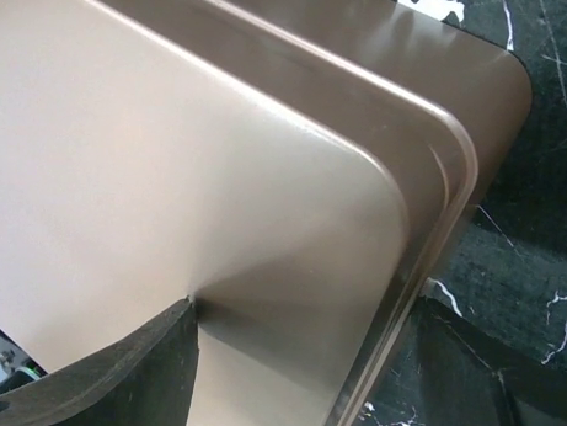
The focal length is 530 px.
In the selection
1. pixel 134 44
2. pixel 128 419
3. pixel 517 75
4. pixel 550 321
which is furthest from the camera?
pixel 550 321

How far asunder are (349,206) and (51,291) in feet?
0.48

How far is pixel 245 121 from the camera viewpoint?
107 mm

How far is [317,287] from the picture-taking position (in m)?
0.12

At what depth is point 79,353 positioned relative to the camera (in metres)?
0.21

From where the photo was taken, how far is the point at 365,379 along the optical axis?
0.13 meters

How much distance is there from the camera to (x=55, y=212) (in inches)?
6.78

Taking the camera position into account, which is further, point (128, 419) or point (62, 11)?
point (62, 11)

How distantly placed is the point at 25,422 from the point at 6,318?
0.21m

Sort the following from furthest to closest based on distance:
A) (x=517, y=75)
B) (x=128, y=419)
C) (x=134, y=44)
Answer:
(x=517, y=75), (x=134, y=44), (x=128, y=419)

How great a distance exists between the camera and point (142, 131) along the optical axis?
5.05 inches

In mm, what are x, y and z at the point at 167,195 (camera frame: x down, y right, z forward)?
(-4, -28, 133)

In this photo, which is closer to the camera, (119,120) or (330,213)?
(330,213)

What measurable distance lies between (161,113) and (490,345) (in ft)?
0.28

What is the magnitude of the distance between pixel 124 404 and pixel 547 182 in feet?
0.42

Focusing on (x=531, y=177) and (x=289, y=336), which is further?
(x=531, y=177)

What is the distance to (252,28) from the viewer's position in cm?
12.3

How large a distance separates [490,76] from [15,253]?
0.585 ft

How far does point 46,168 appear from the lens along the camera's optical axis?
163 mm

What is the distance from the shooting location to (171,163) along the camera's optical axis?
0.13 m

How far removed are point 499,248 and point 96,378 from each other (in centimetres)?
13.1

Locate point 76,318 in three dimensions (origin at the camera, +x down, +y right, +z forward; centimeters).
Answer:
(3.9, -7.6, 19.9)

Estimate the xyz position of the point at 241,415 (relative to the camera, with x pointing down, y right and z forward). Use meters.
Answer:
(0.061, -0.012, 0.159)
